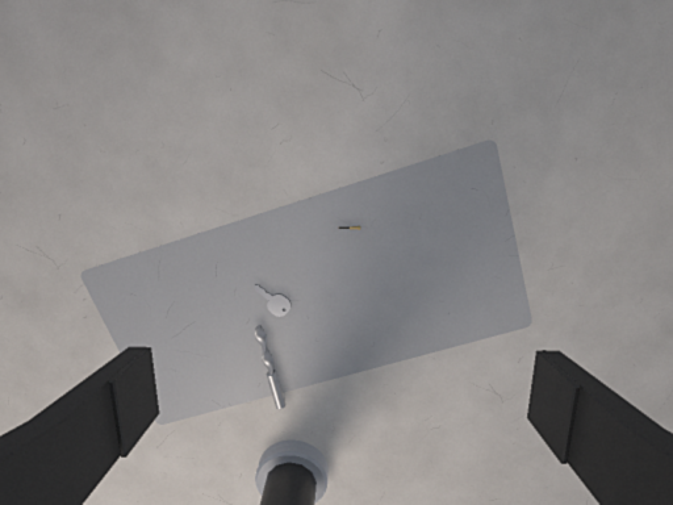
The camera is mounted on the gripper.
- How far off are the gripper fingertips from the drill bit?
A: 17.7 centimetres B: 33.2 centimetres
- B
- You're trying to reach the key. Move left or right?
A: right B: left
- B
- In which lateral direction, left or right, does the point at (x=224, y=359) sit relative to the gripper?
A: left B: right
- A
